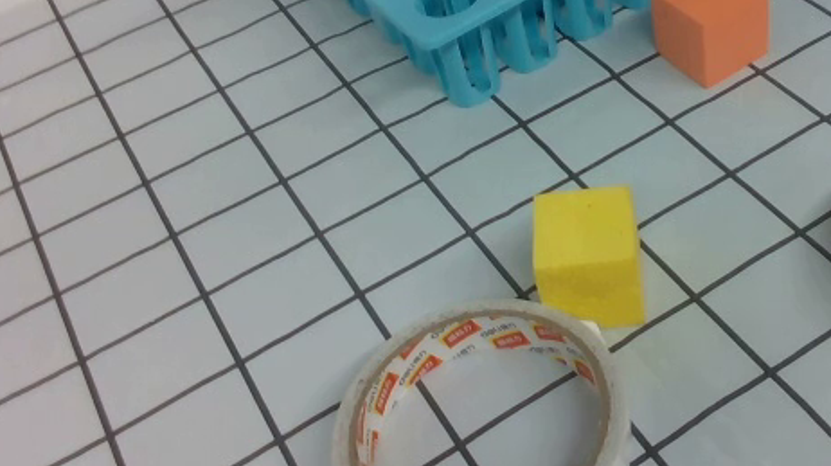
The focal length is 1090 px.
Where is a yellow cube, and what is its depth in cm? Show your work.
Position in the image: (587, 245)
Endpoints: (580, 191), (592, 319)
Span in the image = √((592 - 580)² + (319 - 191)²) = 129 px
Physical span ≈ 4.3 cm
Depth = focal length × physical span / span in the image = 1090 × 4.3 / 129 = 36.3 cm
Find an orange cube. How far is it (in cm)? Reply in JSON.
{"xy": [711, 8], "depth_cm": 44.6}
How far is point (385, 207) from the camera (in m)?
0.436
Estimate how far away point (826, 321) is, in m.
0.367
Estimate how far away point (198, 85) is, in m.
0.515
